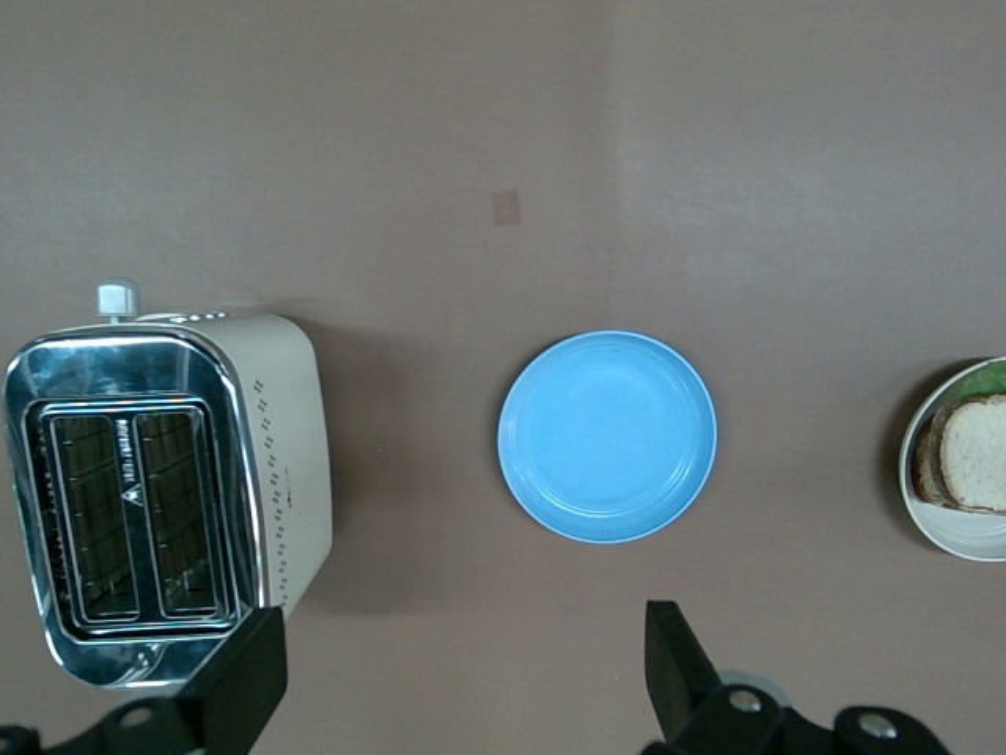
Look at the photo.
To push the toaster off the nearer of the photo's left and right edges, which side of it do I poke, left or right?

Right

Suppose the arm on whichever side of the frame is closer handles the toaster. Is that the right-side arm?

No

